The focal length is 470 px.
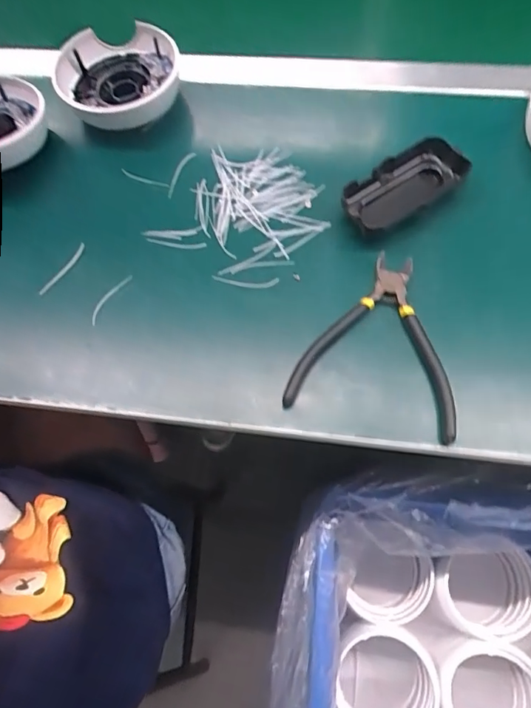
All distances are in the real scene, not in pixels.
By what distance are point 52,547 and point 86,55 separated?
45.7cm

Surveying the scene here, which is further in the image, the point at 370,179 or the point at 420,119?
the point at 420,119

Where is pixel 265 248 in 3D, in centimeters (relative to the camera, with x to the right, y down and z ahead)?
(0.0, -8.8, 39.7)

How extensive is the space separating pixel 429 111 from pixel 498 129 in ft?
0.224

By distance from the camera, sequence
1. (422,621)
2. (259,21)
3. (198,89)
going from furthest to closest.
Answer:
(422,621)
(198,89)
(259,21)

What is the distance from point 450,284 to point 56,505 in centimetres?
39.6

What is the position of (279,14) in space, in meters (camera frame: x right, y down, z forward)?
(0.013, -0.308, 0.429)

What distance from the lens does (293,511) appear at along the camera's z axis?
1.002 metres

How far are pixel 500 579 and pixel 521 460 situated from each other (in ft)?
1.125

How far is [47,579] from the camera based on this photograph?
0.346 meters

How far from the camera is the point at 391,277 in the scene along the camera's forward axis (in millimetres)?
370

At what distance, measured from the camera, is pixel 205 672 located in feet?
3.039

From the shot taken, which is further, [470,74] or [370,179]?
[470,74]

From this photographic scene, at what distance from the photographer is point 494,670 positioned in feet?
1.897

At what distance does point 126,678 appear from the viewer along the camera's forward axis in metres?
0.383

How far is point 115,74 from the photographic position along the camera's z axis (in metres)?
0.474

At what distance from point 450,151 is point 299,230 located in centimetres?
14.1

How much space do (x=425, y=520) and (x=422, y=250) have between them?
0.878 feet

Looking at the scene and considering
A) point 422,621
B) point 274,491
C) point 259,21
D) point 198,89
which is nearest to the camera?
point 259,21

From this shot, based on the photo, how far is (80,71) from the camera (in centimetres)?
46.8

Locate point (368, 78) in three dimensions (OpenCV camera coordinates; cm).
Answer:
(10.2, -27.4, 46.9)

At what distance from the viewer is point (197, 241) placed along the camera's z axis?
0.404m
